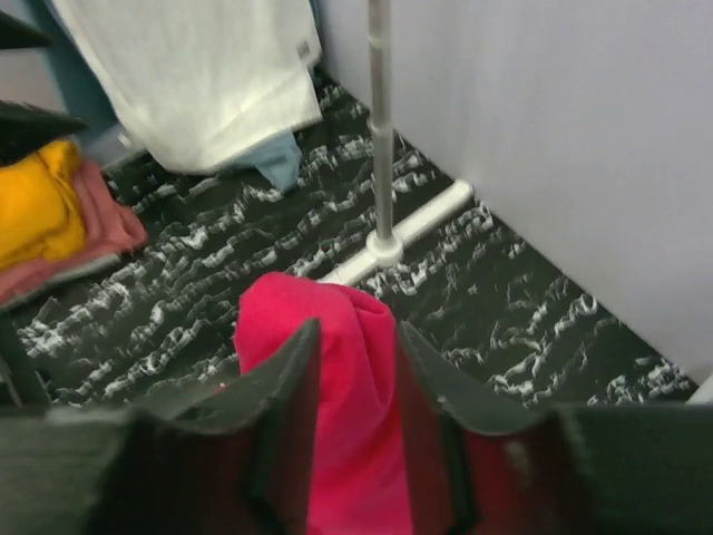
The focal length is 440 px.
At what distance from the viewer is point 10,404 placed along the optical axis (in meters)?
0.597

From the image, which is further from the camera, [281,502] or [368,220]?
[368,220]

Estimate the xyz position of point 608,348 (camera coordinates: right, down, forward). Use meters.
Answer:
(0.356, 0.109, 0.622)

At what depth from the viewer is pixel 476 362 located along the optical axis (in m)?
0.615

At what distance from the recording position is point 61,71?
636 millimetres

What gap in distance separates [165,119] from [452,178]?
486 millimetres

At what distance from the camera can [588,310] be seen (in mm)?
649

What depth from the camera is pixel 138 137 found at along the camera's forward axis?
27.39 inches

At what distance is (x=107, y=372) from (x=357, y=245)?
410 millimetres

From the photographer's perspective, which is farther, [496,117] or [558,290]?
[558,290]

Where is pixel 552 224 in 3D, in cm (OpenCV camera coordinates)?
(28.2, -7.0, 64.1)

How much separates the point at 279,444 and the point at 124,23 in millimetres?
716

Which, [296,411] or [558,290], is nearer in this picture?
[296,411]

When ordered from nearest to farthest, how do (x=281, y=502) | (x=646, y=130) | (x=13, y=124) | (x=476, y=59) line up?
(x=281, y=502), (x=13, y=124), (x=646, y=130), (x=476, y=59)

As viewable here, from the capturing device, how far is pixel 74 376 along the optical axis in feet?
2.010

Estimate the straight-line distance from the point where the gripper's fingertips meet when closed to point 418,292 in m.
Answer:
0.525

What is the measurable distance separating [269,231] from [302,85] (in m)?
0.293

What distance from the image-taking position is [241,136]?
2.498 feet

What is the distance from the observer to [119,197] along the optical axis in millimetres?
757

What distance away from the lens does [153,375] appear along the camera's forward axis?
61.2cm

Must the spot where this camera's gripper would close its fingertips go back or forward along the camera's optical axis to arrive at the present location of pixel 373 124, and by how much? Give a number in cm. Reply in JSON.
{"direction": "forward", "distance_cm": 32.7}

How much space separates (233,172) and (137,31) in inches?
9.83

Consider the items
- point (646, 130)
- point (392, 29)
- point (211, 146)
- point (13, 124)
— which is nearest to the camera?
point (13, 124)

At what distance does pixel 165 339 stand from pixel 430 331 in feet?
1.274

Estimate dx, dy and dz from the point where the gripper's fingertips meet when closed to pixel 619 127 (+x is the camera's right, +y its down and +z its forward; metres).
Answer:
(0.281, -0.175, 0.316)

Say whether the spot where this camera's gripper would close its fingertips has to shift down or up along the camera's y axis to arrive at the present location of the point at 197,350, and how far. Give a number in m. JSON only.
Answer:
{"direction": "down", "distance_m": 0.093}

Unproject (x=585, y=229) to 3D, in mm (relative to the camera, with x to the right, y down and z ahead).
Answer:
(307, -59, 593)
